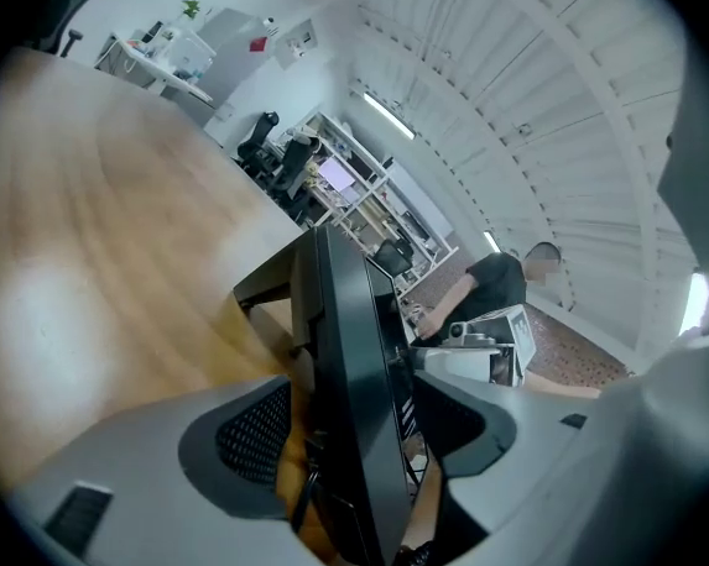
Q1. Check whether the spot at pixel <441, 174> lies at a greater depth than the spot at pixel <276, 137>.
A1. Yes.

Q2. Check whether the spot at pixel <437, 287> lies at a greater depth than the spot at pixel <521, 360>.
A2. Yes.

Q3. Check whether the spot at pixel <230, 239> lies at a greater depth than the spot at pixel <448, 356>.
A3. Yes.

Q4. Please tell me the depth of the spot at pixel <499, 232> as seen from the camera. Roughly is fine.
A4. 10 feet.

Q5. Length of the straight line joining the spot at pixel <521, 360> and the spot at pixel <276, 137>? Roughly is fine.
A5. 12 feet.

